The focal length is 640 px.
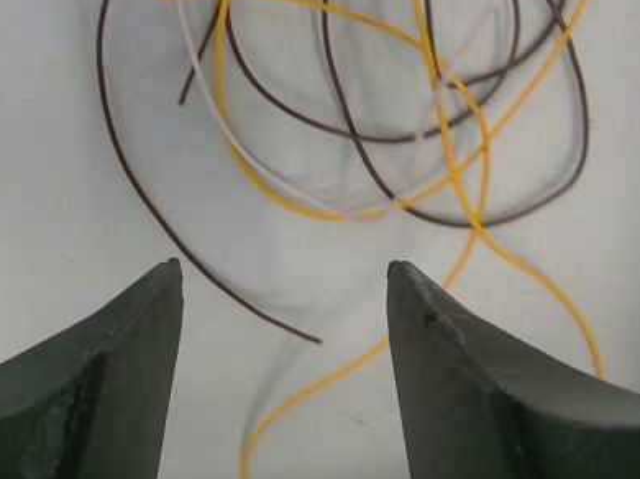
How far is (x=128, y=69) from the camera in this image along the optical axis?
19.6cm

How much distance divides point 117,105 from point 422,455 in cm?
14.2

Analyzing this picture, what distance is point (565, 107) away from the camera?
21.2 cm

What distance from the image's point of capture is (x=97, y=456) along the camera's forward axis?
8.6 cm

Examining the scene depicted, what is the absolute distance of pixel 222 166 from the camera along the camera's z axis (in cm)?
20.7

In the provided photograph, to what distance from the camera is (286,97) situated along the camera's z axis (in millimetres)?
203

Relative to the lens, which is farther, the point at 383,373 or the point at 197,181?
the point at 383,373

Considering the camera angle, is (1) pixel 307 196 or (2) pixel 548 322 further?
(2) pixel 548 322

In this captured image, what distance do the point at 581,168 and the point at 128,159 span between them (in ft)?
0.49

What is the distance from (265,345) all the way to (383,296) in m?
0.04

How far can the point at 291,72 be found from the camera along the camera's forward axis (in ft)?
0.66

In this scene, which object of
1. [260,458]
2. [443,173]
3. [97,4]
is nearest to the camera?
[97,4]

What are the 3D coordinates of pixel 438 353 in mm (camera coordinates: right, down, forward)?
(18, 17, 101)

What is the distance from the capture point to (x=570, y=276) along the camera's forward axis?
0.749 feet

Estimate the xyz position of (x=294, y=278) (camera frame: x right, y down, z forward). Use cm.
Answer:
(-0.9, 1.3, 21.9)

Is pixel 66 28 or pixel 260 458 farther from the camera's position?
pixel 260 458

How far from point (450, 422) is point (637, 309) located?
0.550 ft

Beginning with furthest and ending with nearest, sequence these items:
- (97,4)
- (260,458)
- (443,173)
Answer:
(260,458), (443,173), (97,4)

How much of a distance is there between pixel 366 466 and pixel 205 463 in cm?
5.9

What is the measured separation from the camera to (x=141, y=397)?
0.359ft

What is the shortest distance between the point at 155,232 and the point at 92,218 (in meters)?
0.02

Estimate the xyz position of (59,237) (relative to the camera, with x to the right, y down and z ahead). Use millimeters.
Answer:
(-86, -1, 208)

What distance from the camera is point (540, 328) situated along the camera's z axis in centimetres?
23.3
